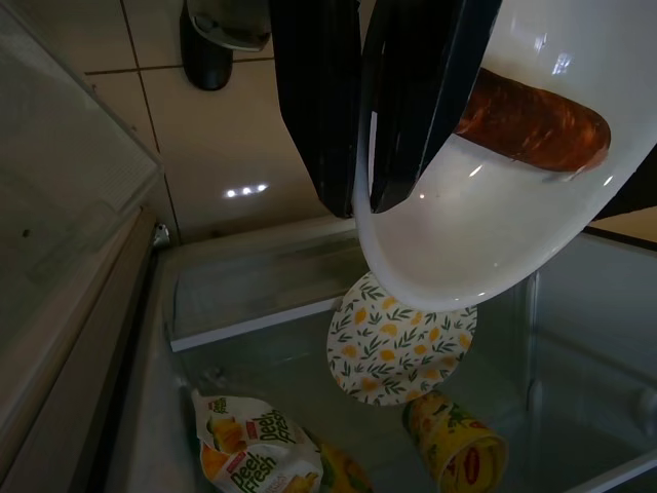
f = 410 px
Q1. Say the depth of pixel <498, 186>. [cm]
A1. Pixel <498, 186> sits about 16.2 cm away.

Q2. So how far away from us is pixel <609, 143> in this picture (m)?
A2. I'd estimate 0.136 m.

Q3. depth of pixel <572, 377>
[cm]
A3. About 36.3 cm.

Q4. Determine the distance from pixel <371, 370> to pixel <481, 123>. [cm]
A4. It comes to 25.4 cm.

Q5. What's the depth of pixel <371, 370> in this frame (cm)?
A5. Roughly 33.4 cm from the viewpoint.

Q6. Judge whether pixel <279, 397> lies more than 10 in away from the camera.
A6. Yes

